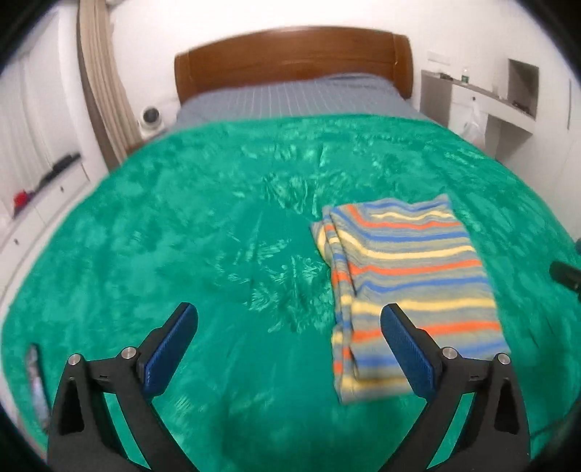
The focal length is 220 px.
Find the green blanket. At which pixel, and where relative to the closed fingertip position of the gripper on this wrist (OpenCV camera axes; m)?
(203, 225), offset (-0.128, -0.056, 0.196)

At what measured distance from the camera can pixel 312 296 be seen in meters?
0.220

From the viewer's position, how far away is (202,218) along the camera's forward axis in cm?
34.1

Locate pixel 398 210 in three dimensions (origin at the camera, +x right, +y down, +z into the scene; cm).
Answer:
(16.3, -4.2, 29.9)

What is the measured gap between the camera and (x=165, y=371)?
6.7 centimetres

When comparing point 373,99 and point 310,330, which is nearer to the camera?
point 310,330

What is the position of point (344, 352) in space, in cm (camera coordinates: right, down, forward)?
(4.8, 9.5, 16.8)

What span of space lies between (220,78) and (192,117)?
20.06 inches

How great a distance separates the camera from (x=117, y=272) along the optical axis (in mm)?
267

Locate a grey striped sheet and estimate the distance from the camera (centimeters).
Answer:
(291, 98), 106.3 centimeters

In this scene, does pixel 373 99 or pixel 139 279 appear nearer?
pixel 139 279

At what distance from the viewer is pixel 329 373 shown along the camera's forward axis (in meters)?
0.160

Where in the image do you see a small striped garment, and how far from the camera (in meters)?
(410, 287), 0.204 meters

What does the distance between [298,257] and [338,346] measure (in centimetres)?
11.8

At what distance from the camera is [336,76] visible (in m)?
1.178

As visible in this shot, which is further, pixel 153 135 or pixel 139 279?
pixel 153 135

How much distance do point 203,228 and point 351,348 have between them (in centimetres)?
26.0

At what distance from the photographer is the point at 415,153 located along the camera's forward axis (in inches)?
18.88

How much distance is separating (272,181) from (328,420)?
0.376 meters

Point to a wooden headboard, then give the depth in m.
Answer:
[291, 58], 1.174 m

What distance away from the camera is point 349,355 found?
0.543ft
